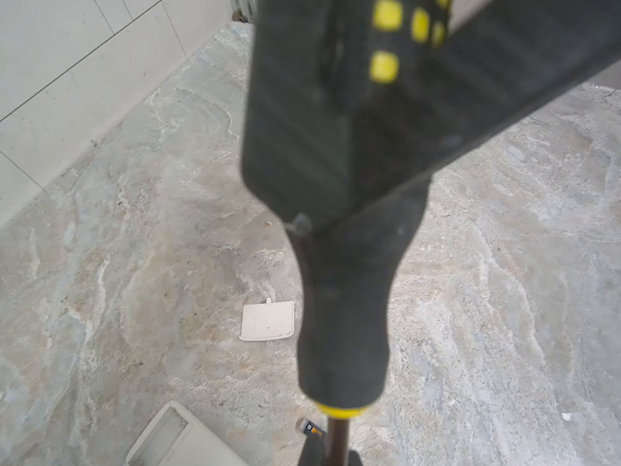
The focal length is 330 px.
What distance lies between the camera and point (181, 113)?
1.646 ft

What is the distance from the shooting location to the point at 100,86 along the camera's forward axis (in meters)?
0.505

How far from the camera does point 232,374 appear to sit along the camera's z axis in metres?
0.279

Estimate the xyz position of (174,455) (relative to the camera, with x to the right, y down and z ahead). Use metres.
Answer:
(-0.100, 0.155, 0.234)

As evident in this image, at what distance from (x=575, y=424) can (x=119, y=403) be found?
364mm

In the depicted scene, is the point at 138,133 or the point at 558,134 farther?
the point at 138,133

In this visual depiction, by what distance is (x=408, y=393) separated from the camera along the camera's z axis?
25.0 centimetres

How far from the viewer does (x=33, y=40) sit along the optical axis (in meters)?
0.428

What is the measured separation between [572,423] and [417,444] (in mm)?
113

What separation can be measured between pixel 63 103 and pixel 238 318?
1.299 ft

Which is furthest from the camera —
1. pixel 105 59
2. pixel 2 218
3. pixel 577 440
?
pixel 105 59

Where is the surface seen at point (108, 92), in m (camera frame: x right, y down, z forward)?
(-0.301, -0.194, 0.519)

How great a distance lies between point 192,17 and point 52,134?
29.6 centimetres

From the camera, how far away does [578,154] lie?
14.14 inches

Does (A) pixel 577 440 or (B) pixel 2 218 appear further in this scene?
(B) pixel 2 218

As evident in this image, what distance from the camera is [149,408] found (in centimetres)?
27.3

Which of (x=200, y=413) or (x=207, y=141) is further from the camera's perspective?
(x=207, y=141)

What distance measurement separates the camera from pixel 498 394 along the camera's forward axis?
24.1 cm

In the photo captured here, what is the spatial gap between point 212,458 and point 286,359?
0.284 ft

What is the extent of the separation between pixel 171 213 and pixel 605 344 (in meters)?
0.438

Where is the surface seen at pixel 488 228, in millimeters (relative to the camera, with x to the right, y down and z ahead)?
(178, -2, 324)

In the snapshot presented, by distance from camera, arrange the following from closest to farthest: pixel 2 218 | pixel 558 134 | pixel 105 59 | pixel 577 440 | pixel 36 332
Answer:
pixel 577 440 < pixel 36 332 < pixel 558 134 < pixel 2 218 < pixel 105 59

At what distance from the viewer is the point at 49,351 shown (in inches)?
12.48
